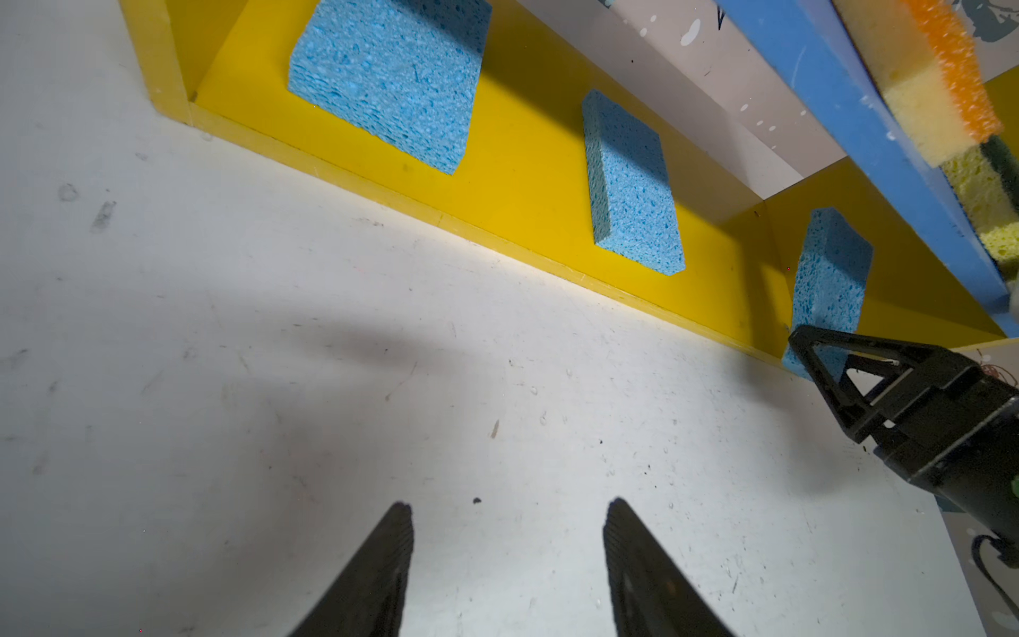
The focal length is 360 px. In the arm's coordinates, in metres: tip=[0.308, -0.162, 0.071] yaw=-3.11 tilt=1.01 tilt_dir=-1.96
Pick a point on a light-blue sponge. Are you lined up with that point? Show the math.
Light-blue sponge: at (836, 257)
Going straight down, the gripper lands at: (425, 503)
Offset right in the image ≈ 0.280 m
Offset up in the image ≈ 0.152 m
Image right, in the arm's axes = (cos(yaw), sin(yaw)) = (cos(-3.11), sin(-3.11)) = (-1.000, -0.032)
Image up, in the arm's axes = (-sin(yaw), cos(yaw)) = (0.032, -1.000)
Move = offset right × image right + offset up × image up = 0.280 × (-1.000, -0.032) + 0.152 × (0.032, -1.000) = (-0.275, -0.161) m
Target = tip + move = (0.308, -0.162) + (-0.275, -0.161) = (0.033, -0.323) m
Length of the move = √((-0.275)² + (-0.161)²) = 0.319 m
Lined up (within 0.02 m)? 0.319 ≥ 0.02, so no
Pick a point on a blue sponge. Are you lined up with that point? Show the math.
Blue sponge: at (387, 58)
Going straight down, the gripper lands at: (425, 503)
Offset right in the image ≈ -0.047 m
Offset up in the image ≈ 0.174 m
Image right, in the arm's axes = (cos(yaw), sin(yaw)) = (cos(-3.11), sin(-3.11)) = (-1.000, -0.032)
Image up, in the arm's axes = (-sin(yaw), cos(yaw)) = (0.032, -1.000)
Move = offset right × image right + offset up × image up = -0.047 × (-1.000, -0.032) + 0.174 × (0.032, -1.000) = (0.053, -0.172) m
Target = tip + move = (0.308, -0.162) + (0.053, -0.172) = (0.361, -0.334) m
Length of the move = √(0.053² + (-0.172)²) = 0.180 m
Lined up (within 0.02 m)? 0.180 ≥ 0.02, so no
